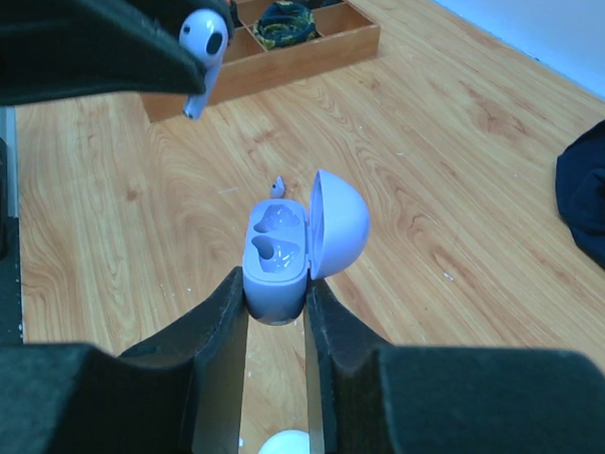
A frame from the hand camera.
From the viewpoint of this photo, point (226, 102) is 0.523 metres away.
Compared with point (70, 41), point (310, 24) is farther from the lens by 0.428 metres.
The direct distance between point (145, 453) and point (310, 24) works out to 0.573 metres.
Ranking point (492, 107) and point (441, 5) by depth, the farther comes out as point (441, 5).
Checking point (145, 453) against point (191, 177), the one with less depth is point (145, 453).
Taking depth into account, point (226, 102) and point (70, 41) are 0.435 metres apart.
